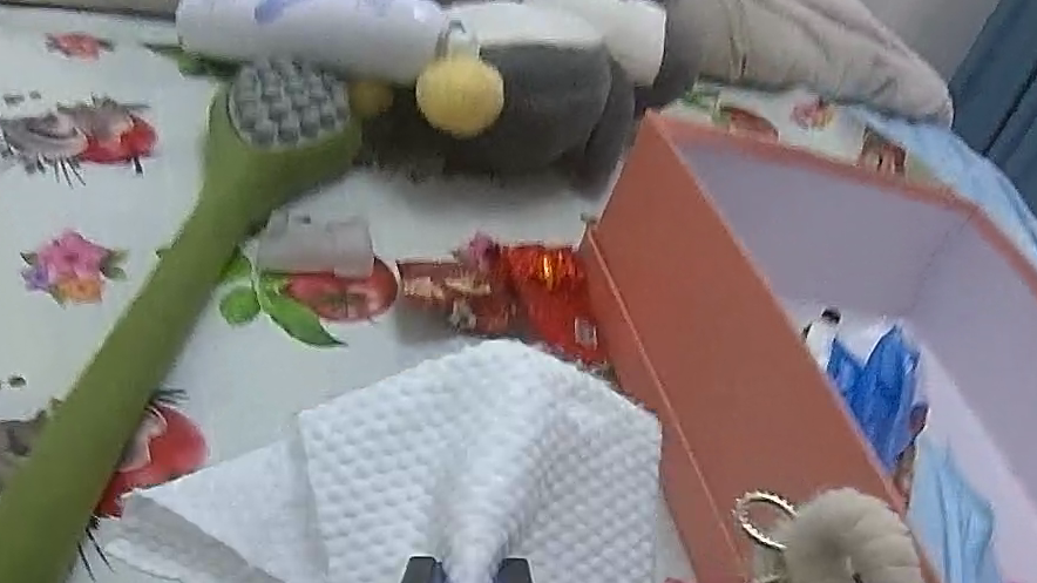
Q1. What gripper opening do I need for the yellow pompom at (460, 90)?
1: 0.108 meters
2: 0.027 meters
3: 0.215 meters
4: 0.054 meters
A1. 4

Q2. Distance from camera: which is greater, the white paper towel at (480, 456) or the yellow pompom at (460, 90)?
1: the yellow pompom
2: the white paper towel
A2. 1

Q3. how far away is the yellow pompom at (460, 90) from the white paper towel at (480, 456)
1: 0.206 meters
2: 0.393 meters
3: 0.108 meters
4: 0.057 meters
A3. 2

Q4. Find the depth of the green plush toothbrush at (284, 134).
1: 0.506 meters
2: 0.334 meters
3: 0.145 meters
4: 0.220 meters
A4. 1

